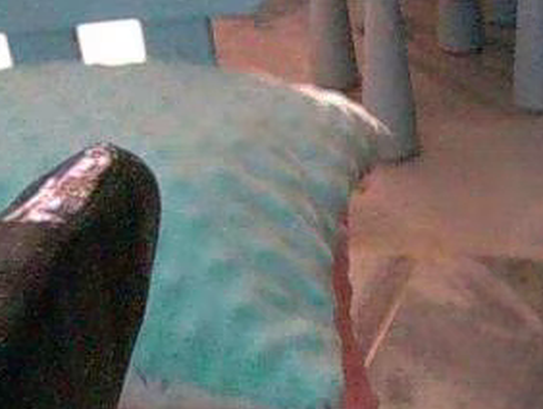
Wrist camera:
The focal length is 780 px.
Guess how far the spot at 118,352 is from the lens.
91 millimeters
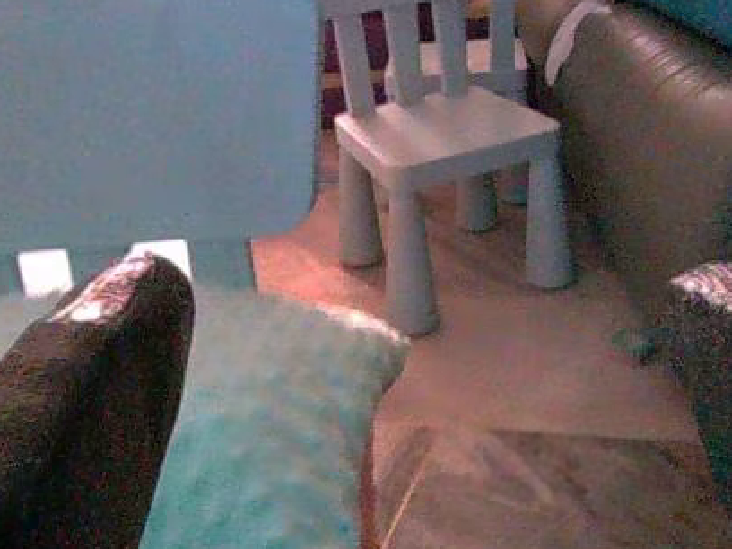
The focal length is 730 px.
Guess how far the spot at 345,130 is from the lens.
1275 millimeters
